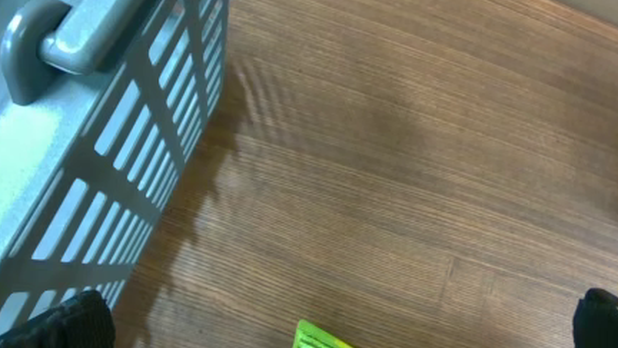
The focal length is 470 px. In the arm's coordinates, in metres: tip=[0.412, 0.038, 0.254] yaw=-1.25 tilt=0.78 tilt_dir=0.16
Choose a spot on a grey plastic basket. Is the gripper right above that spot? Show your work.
Grey plastic basket: at (56, 66)
Where the gripper would land: (288, 305)
Offset right in the image ≈ -0.074 m
Offset up in the image ≈ 0.059 m
Image right, in the arm's axes = (cos(yaw), sin(yaw)) = (cos(-1.25), sin(-1.25)) = (0.315, -0.949)
Image up, in the arm's axes = (-sin(yaw), cos(yaw)) = (0.949, 0.315)
Move = offset right × image right + offset up × image up = -0.074 × (0.315, -0.949) + 0.059 × (0.949, 0.315) = (0.033, 0.089) m
Goal = tip + move = (0.412, 0.038) + (0.033, 0.089) = (0.445, 0.127) m
Distance to move = √(0.033² + 0.089²) = 0.095 m
Lined up (within 0.02 m)? 0.095 ≥ 0.02, so no
